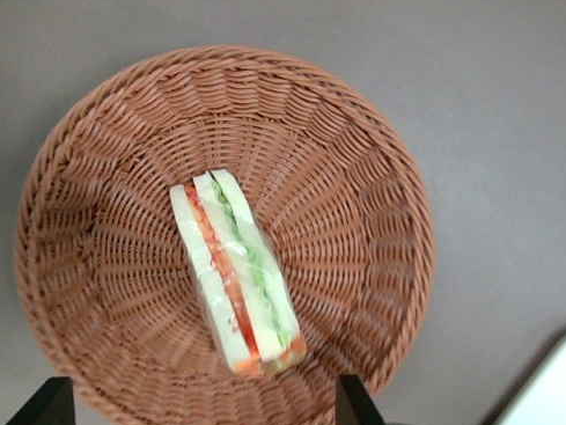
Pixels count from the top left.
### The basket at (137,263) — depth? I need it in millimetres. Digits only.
345

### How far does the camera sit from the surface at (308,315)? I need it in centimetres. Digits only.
36.0

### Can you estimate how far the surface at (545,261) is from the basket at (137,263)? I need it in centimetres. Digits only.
33.8

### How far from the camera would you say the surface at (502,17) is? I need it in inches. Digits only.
13.9

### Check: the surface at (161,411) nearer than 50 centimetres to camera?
yes

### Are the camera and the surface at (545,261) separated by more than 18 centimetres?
yes

